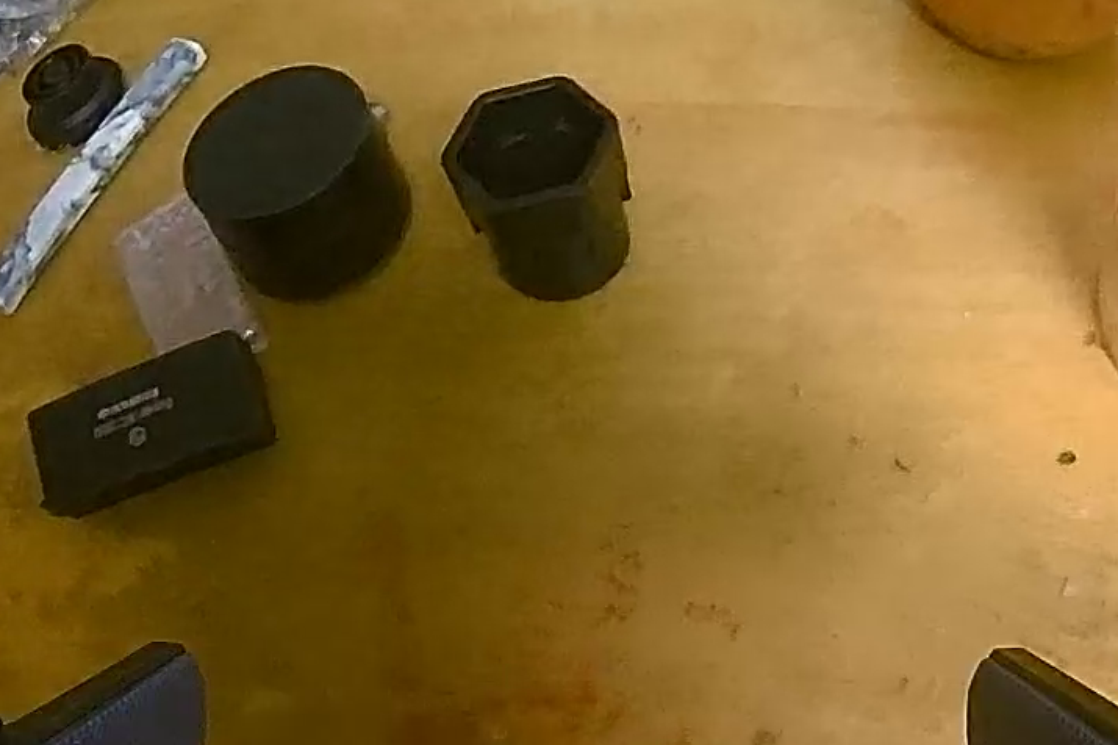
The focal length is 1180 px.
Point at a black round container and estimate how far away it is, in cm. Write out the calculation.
Location: (299, 202)
Opposite edges: (215, 236), (389, 130)
Size in the image = √((389 - 215)² + (236 - 130)²) = 204 px
Actual size ≈ 5.6 cm
Distance from the camera = focal length × actual size / size in the image = 1180 × 5.6 / 204 = 32.4 cm
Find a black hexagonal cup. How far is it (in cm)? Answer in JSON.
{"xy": [538, 207], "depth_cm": 28.5}
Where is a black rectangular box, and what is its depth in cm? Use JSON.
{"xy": [154, 420], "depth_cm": 30.5}
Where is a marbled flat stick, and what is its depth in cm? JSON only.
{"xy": [91, 171], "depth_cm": 37.6}
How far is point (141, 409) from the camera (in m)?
0.306
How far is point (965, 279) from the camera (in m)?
0.304
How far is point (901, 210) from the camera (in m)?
0.319
